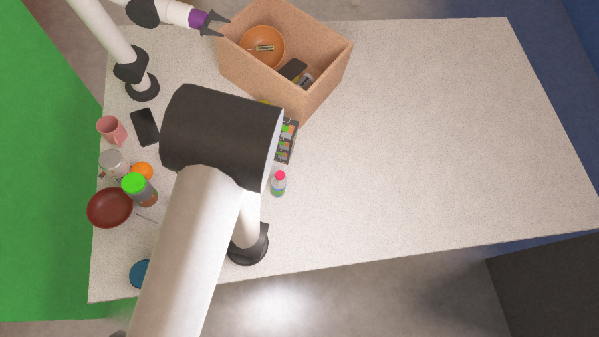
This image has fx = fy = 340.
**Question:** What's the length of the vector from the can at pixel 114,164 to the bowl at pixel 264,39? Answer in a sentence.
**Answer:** Between the can at pixel 114,164 and the bowl at pixel 264,39, the distance is 71 cm.

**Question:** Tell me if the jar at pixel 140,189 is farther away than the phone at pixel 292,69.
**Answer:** No

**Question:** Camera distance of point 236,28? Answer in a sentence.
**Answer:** Relative to the camera, point 236,28 sits at a depth of 124 cm.

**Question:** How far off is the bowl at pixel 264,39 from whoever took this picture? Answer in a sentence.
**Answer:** The estimated depth of the bowl at pixel 264,39 from the camera is 131 cm.

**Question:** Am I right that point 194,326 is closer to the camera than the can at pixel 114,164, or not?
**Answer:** Yes

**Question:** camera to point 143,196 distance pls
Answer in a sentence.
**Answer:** From where the picture was taken, point 143,196 is about 103 cm away.

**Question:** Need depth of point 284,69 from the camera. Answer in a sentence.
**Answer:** Point 284,69 lies at roughly 132 cm from the camera.

